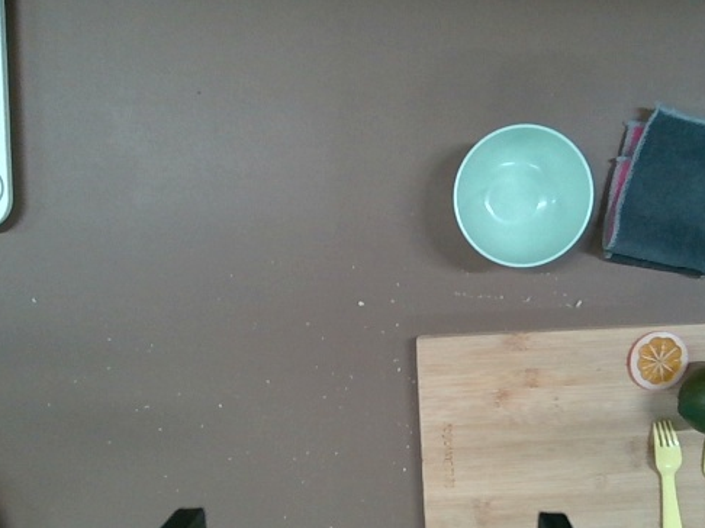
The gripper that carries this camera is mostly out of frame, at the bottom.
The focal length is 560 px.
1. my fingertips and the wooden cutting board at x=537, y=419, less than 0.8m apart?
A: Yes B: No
A
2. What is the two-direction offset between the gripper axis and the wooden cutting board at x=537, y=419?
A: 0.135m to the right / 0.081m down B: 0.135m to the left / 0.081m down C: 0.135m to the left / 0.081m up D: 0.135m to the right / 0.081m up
A
